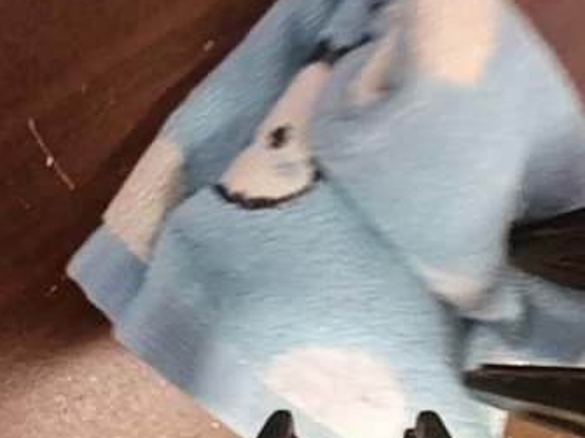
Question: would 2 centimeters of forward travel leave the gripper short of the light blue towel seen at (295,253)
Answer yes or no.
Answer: yes

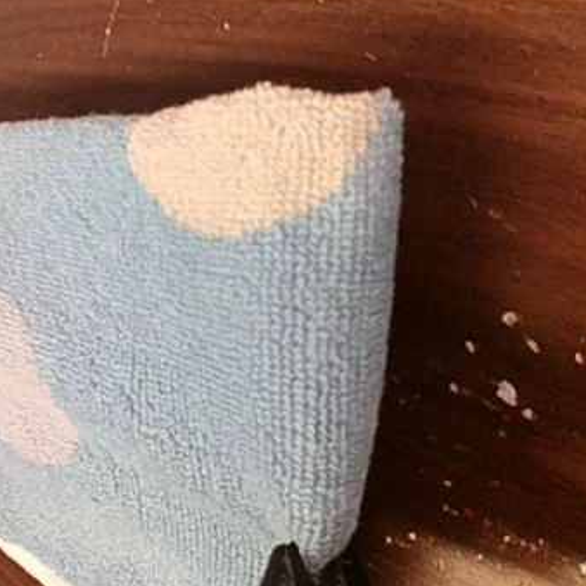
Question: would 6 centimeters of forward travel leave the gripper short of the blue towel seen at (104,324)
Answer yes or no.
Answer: no

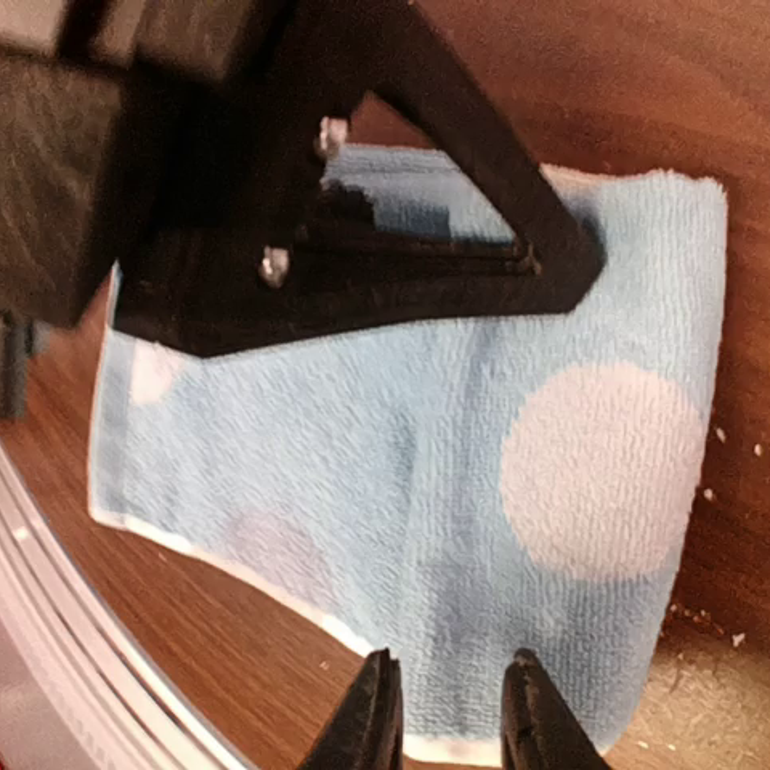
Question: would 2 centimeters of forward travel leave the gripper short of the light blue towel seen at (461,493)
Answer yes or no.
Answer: yes

